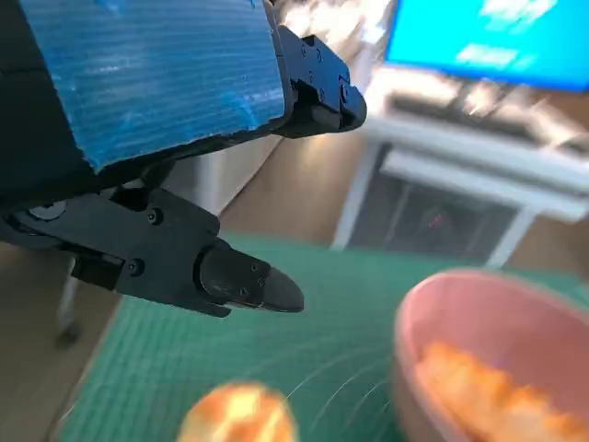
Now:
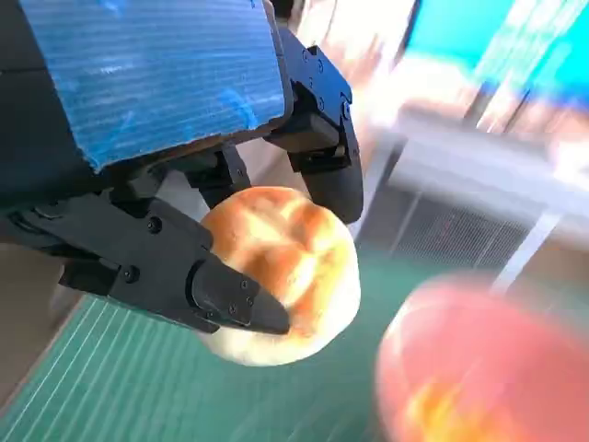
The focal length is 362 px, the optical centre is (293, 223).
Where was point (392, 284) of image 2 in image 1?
[394, 270]
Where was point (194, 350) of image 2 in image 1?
[220, 343]
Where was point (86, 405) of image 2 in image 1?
[129, 399]
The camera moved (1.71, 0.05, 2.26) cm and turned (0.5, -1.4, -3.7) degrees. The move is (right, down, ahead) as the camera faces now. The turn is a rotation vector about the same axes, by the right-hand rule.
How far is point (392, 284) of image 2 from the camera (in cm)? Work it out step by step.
Match in image 1: (394, 270)
Lens distortion: small
Corrected for the turn = (394, 270) rotated by (-0.5, 1.4, 3.7) degrees = (400, 280)
Parallax in x = 400 - 392 = 8 px, too small to triangulate
Depth by eye ~ 44.1 cm
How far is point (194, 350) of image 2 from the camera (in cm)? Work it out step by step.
Match in image 1: (220, 343)
Lens distortion: small
Corrected for the turn = (220, 343) rotated by (-0.5, 1.4, 3.7) degrees = (221, 341)
Parallax in x = 221 - 194 = 27 px
Pixels from centre = 221 - 293 = -72 px
Depth = (focal length * move right - pixels from centre * move ahead) / parallax = (362 * 1.71 - (-72) * 2.26) / 27 = (619.02 - (-162.72)) / 27 = 781.74 / 27 = 29.0 cm
